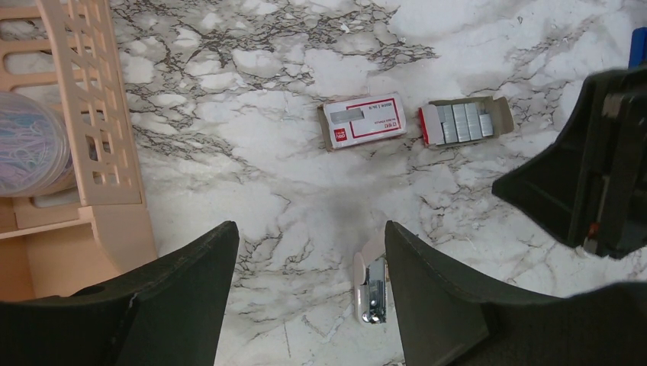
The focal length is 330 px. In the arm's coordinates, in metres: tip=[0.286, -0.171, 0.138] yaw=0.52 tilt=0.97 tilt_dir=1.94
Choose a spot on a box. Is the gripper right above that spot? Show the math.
Box: pixel (362, 120)
Where the gripper would land: (282, 221)
Offset right in the image ~ 0.062 m
Offset up in the image ~ 0.083 m
Image right, in the arm's axes = (cos(yaw), sin(yaw)) = (cos(0.52), sin(0.52)) = (0.868, 0.497)
Image up, in the arm's axes = (-sin(yaw), cos(yaw)) = (-0.497, 0.868)
Move = offset right * image right + offset up * image up = 0.062 * (0.868, 0.497) + 0.083 * (-0.497, 0.868) = (0.013, 0.103) m
Target = tip + move = (0.286, -0.171) + (0.013, 0.103) = (0.299, -0.068) m
Length of the move = sqrt(0.013**2 + 0.103**2) = 0.104 m
Lined up (within 0.02 m)? 0.104 >= 0.02, so no
